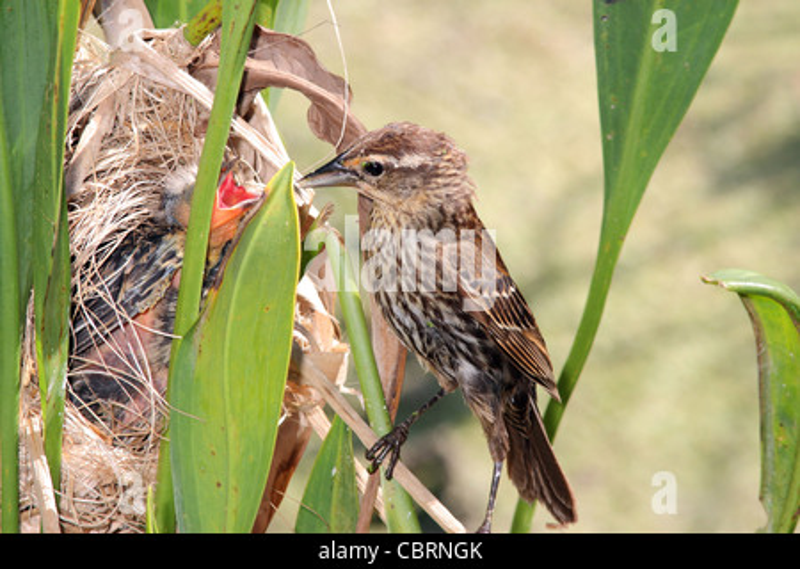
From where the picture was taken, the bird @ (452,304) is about 56.3 cm away.
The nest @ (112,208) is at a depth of 55.7 cm.
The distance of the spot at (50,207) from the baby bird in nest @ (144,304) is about 11.9 cm.
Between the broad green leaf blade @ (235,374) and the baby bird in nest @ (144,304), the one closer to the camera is the broad green leaf blade.
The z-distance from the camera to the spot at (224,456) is 44.4 cm.
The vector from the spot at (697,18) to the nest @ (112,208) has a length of 22.3 cm.
